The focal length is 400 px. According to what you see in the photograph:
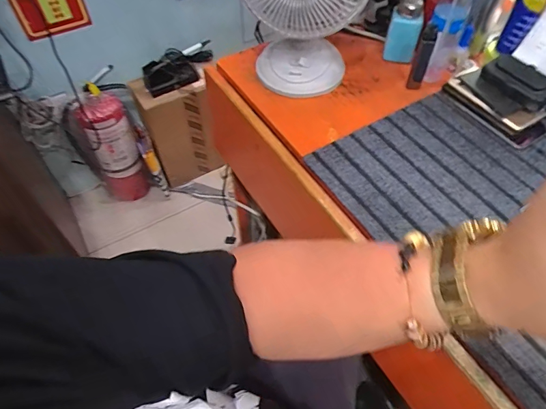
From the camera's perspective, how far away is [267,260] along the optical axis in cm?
33.0

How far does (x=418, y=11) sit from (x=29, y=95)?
3.972 feet

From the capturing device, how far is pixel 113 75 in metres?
1.301

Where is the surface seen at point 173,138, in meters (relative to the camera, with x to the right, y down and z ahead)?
(-0.364, -0.242, 1.454)

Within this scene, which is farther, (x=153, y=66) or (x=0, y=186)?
(x=153, y=66)

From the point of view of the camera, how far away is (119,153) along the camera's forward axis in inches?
53.97

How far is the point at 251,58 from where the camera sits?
30.02 inches

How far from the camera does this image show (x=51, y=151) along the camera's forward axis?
146.9cm

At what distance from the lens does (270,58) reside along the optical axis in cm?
71.2

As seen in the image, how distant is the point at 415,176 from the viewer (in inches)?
22.15

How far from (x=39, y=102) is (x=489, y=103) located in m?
1.310

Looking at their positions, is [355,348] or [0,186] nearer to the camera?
[355,348]

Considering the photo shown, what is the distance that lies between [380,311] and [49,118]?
4.413 feet

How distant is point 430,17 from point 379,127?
0.677 feet

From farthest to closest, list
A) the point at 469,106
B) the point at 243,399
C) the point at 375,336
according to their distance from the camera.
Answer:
the point at 469,106
the point at 243,399
the point at 375,336

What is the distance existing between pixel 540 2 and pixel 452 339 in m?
0.509

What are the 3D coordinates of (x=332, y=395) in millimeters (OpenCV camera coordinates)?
(84, 270, 565)

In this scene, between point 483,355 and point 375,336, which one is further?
point 483,355

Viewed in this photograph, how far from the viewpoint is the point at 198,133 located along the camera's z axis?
1.463m

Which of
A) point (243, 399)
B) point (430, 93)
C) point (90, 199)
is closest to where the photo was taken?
point (243, 399)

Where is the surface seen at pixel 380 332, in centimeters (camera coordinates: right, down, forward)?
(7.4, 8.8, 27.5)

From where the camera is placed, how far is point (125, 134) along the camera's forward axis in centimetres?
136.7

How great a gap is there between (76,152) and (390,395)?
130.4 centimetres
